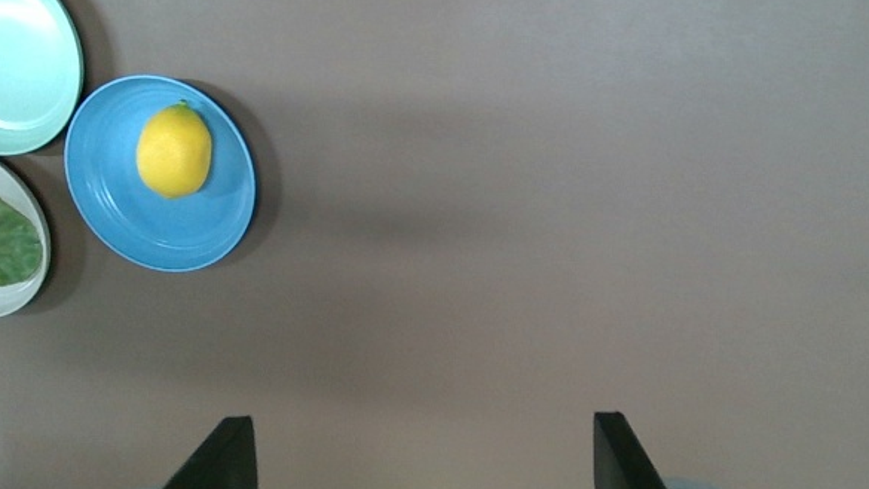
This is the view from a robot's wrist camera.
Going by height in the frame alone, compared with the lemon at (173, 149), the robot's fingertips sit lower.
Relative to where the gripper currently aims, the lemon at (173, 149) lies 24.8 cm to the left and 7.5 cm up.
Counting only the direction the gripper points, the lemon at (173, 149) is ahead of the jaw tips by 36.5 cm.
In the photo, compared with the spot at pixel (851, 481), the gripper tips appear higher.
